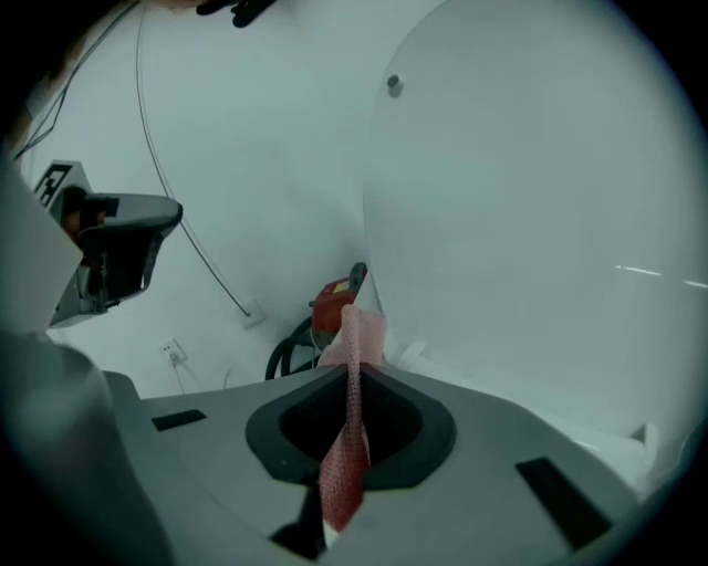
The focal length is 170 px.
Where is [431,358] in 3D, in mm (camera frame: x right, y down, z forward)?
(81, 80, 159)

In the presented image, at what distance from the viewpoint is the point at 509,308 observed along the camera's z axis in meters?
0.100

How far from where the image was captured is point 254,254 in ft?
1.775

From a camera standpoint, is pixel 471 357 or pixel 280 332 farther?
pixel 280 332

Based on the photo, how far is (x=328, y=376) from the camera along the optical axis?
86 millimetres

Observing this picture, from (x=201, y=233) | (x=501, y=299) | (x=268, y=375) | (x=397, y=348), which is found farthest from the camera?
(x=268, y=375)

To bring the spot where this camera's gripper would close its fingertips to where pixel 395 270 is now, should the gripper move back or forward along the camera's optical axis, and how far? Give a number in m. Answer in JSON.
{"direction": "forward", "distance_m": 0.068}

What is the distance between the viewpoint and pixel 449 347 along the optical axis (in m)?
0.145

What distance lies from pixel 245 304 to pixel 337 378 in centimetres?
58.9

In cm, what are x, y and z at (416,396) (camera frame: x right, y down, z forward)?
(2.7, 4.9, 6.2)

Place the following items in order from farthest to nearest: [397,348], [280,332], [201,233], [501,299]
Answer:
[280,332]
[201,233]
[397,348]
[501,299]

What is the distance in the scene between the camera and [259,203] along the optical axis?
1.718ft

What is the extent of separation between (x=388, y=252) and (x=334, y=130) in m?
0.833

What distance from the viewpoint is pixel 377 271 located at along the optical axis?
0.190 meters

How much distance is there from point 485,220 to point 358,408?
6.30 inches

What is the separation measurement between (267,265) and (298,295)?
168 mm

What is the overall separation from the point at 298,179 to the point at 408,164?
2.009 feet

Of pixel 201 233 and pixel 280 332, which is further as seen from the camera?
pixel 280 332

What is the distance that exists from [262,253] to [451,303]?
607mm

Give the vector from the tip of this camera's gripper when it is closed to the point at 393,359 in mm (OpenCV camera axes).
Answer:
(50, 33, 71)

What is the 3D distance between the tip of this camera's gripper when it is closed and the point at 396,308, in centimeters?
9.7

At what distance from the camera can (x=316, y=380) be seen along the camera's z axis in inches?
3.13

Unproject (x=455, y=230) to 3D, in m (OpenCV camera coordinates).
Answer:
(0.083, -0.044, 0.123)

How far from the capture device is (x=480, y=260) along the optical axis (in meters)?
0.113

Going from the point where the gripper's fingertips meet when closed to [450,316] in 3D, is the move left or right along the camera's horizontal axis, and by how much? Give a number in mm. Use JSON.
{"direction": "right", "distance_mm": 95}

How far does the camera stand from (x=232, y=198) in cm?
46.8

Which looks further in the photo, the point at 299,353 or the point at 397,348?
the point at 299,353
